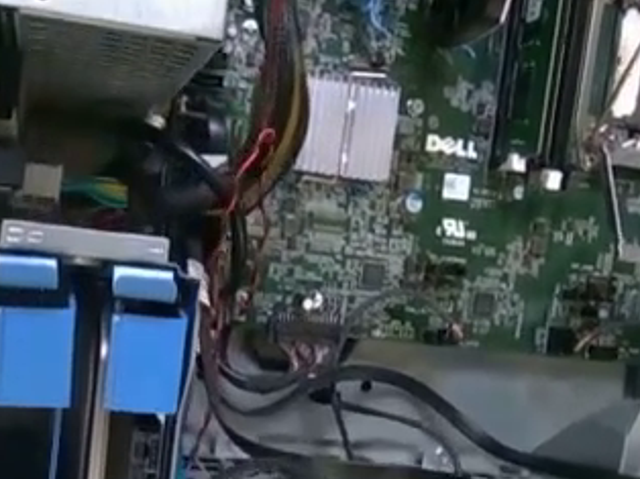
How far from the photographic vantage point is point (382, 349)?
0.396 metres

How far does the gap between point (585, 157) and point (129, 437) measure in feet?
0.943

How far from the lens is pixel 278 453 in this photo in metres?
0.369

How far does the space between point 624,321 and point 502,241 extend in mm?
81

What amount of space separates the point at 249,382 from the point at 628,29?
248mm

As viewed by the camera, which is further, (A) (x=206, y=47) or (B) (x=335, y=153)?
(B) (x=335, y=153)

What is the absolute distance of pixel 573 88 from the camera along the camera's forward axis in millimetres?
412

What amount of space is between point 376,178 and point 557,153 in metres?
0.091

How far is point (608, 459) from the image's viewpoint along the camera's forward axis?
338 millimetres

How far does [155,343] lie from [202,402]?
155 mm

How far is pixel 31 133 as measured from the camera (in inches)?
13.03

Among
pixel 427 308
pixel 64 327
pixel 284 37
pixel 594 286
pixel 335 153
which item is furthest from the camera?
pixel 594 286

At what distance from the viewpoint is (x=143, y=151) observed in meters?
0.314

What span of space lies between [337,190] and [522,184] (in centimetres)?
9.3

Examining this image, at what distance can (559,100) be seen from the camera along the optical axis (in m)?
0.410

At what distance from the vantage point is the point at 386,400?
0.400m

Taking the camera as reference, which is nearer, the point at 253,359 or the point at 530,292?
the point at 253,359

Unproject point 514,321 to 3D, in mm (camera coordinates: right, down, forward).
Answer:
(94, 41, 411)

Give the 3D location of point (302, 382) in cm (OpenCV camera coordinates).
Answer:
(-0.8, 6.4, 36.3)

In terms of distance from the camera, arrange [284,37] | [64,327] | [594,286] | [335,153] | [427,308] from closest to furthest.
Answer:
[64,327] < [284,37] < [335,153] < [427,308] < [594,286]

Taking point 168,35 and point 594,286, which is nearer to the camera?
point 168,35

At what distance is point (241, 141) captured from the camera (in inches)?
14.20

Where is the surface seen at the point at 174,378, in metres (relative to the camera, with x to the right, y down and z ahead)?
(-0.039, 0.037, 0.214)
